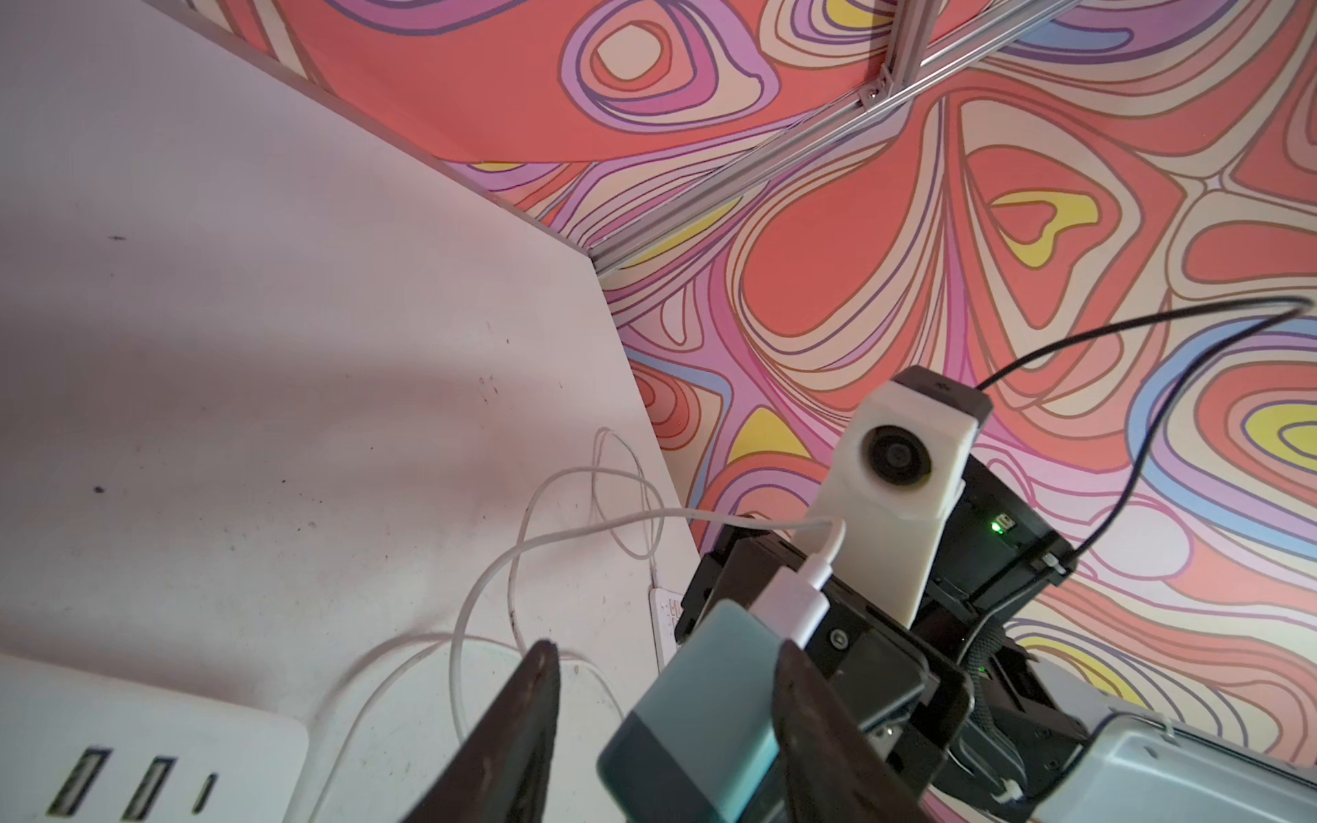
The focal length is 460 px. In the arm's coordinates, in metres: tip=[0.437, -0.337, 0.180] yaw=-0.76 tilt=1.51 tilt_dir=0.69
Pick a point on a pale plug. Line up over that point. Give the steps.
Pale plug: at (791, 599)
Where the gripper would land: (237, 792)
Error right in the picture ≈ 0.022 m
Error up in the picture ≈ 0.019 m
Picture right, in the arm's axes = (cos(yaw), sin(yaw)) = (cos(-0.76), sin(-0.76)) = (0.725, -0.689)
Picture up, in the arm's axes = (-sin(yaw), cos(yaw)) = (0.689, 0.725)
Move = error right × picture right + error up × picture up = 0.022 × (0.725, -0.689) + 0.019 × (0.689, 0.725) = (0.029, -0.001) m
New position = tip + move = (0.437, -0.337) + (0.029, -0.001) = (0.466, -0.338) m
Distance to move = √(0.029² + (-0.001)²) = 0.029 m
Lined up before moving (within 0.02 m)? 0.029 ≥ 0.02, so no
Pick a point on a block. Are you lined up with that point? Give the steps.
Block: at (697, 698)
Where the gripper would land: (237, 792)
Error right in the picture ≈ 0.010 m
Error up in the picture ≈ -0.003 m
Picture right, in the arm's axes = (cos(yaw), sin(yaw)) = (cos(-0.76), sin(-0.76)) = (0.725, -0.689)
Picture up, in the arm's axes = (-sin(yaw), cos(yaw)) = (0.689, 0.725)
Move = error right × picture right + error up × picture up = 0.010 × (0.725, -0.689) + (-0.003) × (0.689, 0.725) = (0.005, -0.009) m
New position = tip + move = (0.437, -0.337) + (0.005, -0.009) = (0.442, -0.346) m
Distance to move = √(0.005² + (-0.009)²) = 0.010 m
Lined up (within 0.02 m)? 0.010 < 0.02, so yes
